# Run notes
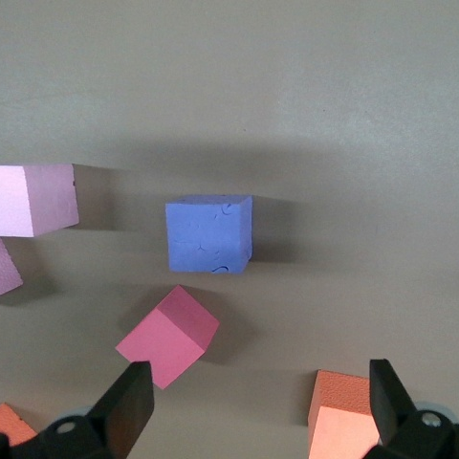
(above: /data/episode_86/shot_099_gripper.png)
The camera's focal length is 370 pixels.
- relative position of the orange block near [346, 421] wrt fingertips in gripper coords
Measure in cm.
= 6.8 to the right; 13.3 down; 15.7 forward
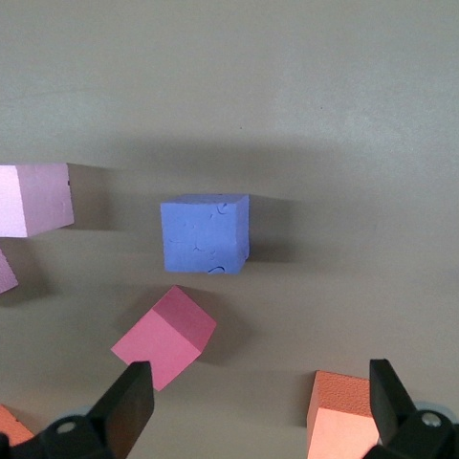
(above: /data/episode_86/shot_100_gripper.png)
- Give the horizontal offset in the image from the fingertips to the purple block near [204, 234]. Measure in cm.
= 5.4 to the left
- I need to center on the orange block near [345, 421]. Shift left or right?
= right
